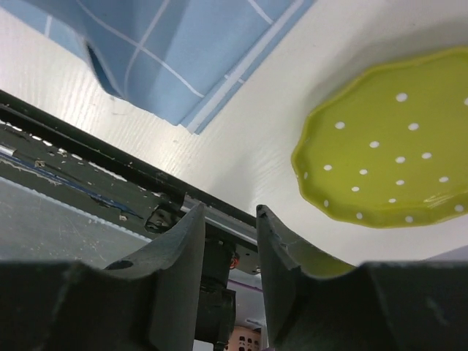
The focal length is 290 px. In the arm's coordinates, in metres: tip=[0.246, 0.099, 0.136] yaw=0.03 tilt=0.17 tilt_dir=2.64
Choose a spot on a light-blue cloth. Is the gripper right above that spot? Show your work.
Light-blue cloth: pixel (176, 58)
Where the gripper would land: (253, 87)
Offset right in the image ≈ -0.062 m
Offset up in the image ≈ 0.022 m
Image right, in the arm's axes = (cos(yaw), sin(yaw)) = (cos(0.03), sin(0.03)) = (1.000, 0.030)
Image up, in the arm's axes = (-sin(yaw), cos(yaw)) = (-0.030, 1.000)
Move = offset right × image right + offset up × image up = -0.062 × (1.000, 0.030) + 0.022 × (-0.030, 1.000) = (-0.063, 0.020) m
Goal = tip + move = (0.246, 0.099) + (-0.063, 0.020) = (0.183, 0.119) m
Length of the move = √((-0.063)² + 0.020²) = 0.066 m
Lined up (within 0.02 m)? 0.066 ≥ 0.02, so no
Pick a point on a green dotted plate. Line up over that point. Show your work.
Green dotted plate: pixel (381, 157)
Where the gripper would land: (253, 87)
Offset right in the image ≈ 0.120 m
Offset up in the image ≈ -0.054 m
Image right, in the arm's axes = (cos(yaw), sin(yaw)) = (cos(0.03), sin(0.03)) = (1.000, 0.030)
Image up, in the arm's axes = (-sin(yaw), cos(yaw)) = (-0.030, 1.000)
Move = offset right × image right + offset up × image up = 0.120 × (1.000, 0.030) + (-0.054) × (-0.030, 1.000) = (0.122, -0.050) m
Goal = tip + move = (0.246, 0.099) + (0.122, -0.050) = (0.368, 0.049) m
Length of the move = √(0.122² + (-0.050)²) = 0.132 m
Lined up to begin with (within 0.02 m)? 0.132 ≥ 0.02, so no
